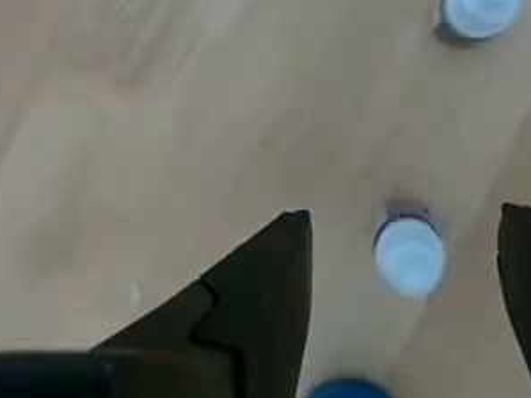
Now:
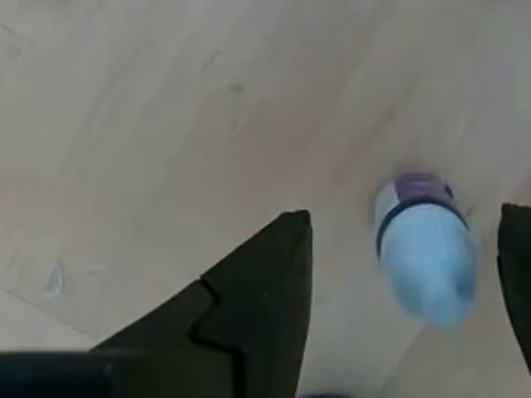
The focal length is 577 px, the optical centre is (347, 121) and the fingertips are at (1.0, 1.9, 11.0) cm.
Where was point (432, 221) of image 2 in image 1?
[412, 231]
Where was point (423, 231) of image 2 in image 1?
[405, 240]
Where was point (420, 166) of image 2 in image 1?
[403, 190]
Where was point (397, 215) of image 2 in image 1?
[386, 228]
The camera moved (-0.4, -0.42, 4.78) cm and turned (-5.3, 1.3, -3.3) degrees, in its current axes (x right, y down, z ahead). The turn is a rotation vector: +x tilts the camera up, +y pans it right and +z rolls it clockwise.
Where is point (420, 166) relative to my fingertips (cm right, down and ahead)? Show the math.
Match in image 1: (403, 190)
Lens distortion: small
Without the rotation = (403, 190) rotated by (5.3, -1.3, 3.3) degrees = (387, 139)
Disparity in x = 387 − 420 = -33 px
Pixels from centre = 387 − 347 = 40 px
Depth = (focal length × move right − pixels from centre × move ahead) ÷ disparity = (577 × (-0.4) − 40 × 4.78) ÷ (-33) = (-230.8 − 191.2) ÷ (-33) = -422 ÷ (-33) = 12.8 cm
Right of the camera = (x − centre x) × depth ÷ focal length = (420 − 347) × 12.8 ÷ 577 = 1.6 cm
Down from the camera = (y − centre y) × depth ÷ focal length = (166 − 121) × 12.8 ÷ 577 = 1.0 cm
From the fingertips = (right, down, depth) − fingertips = (1.6, 1.0, 12.8) − (1.0, 1.9, 11.0) = (0.6, -0.9, 1.8) cm
Is that point where the fingertips would close? no
